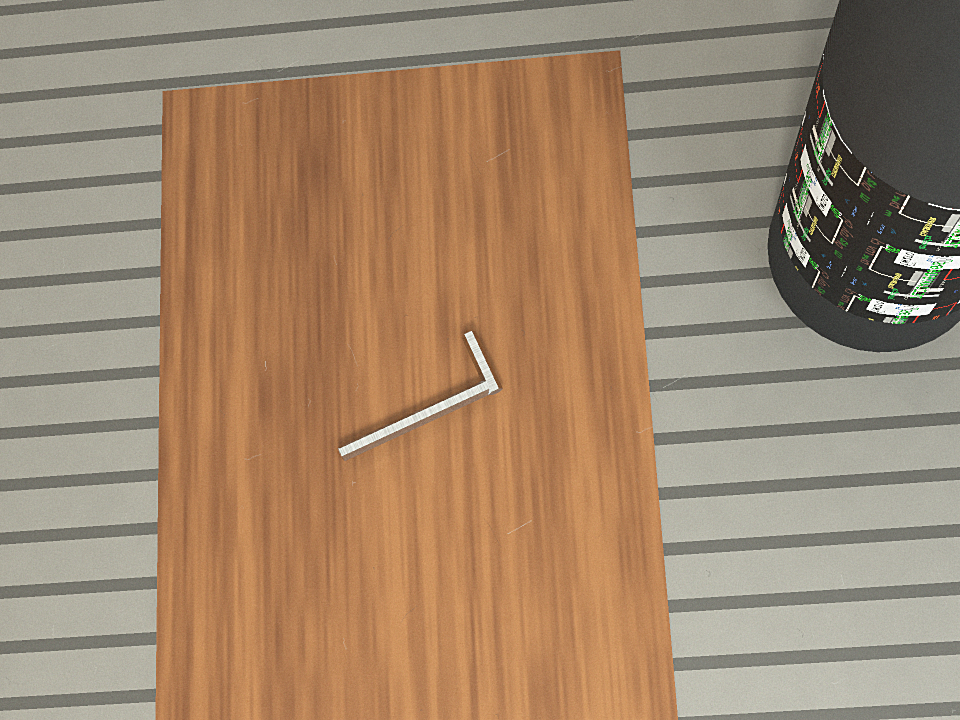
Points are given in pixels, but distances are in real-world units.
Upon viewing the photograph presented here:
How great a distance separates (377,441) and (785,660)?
0.18 meters

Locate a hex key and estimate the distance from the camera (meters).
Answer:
[436,408], 0.564 meters

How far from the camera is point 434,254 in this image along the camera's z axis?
588mm

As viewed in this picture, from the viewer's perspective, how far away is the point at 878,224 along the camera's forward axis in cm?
44.3

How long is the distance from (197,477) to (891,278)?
0.929ft

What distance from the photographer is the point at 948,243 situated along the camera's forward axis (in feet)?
1.44

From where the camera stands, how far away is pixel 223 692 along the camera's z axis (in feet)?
1.80

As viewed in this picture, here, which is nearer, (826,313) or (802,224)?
(802,224)

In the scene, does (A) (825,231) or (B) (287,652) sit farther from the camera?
(B) (287,652)

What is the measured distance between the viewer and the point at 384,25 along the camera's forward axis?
2.032 feet

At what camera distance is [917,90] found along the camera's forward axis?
1.188ft

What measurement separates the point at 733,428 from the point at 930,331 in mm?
84

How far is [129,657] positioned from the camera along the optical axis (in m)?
0.56

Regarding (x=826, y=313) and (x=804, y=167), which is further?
(x=826, y=313)

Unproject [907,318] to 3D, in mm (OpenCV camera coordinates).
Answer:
(158, -15, 516)

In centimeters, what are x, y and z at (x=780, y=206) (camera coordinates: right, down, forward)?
(11.4, -5.8, 53.2)

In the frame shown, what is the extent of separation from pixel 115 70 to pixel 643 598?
0.33 m

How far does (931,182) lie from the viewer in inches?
15.77
